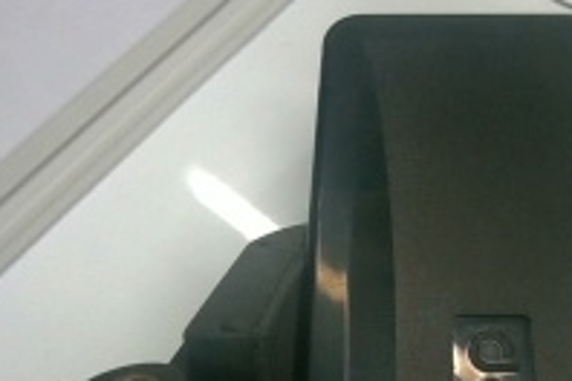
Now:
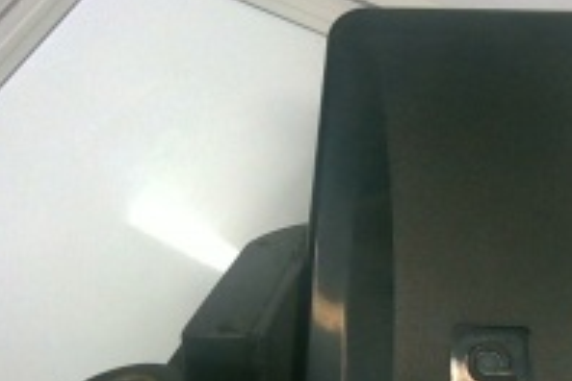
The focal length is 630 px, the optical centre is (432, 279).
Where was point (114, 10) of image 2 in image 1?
out of view
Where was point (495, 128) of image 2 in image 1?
moved
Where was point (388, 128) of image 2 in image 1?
moved
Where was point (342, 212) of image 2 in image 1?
on the gripper
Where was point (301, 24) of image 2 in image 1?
out of view
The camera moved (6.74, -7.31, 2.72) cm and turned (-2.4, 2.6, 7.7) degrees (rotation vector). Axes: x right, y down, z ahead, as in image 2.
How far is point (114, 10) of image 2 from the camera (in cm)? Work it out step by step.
Match in image 1: out of view, so can't triangulate
Estimated depth ≈ 13.6 cm
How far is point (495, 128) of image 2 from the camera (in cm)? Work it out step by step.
Match in image 1: it moved, so can't triangulate
Estimated depth ≈ 8.3 cm
